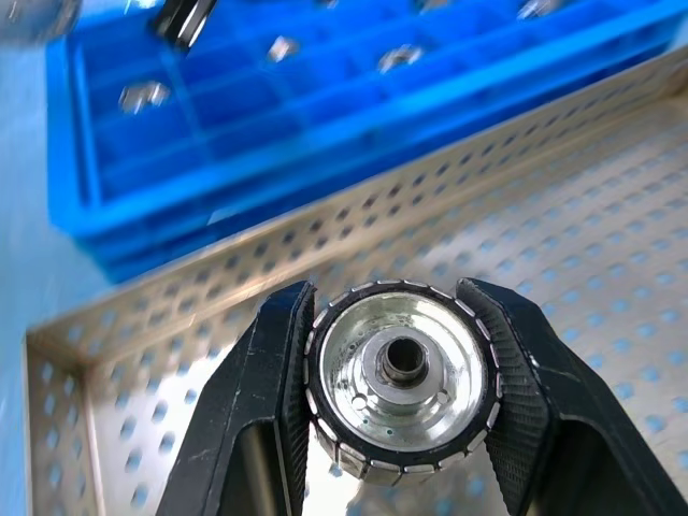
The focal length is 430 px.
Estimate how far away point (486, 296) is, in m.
0.082
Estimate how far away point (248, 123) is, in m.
0.248
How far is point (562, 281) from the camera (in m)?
0.197
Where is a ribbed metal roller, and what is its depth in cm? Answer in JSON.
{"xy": [402, 378], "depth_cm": 7.1}
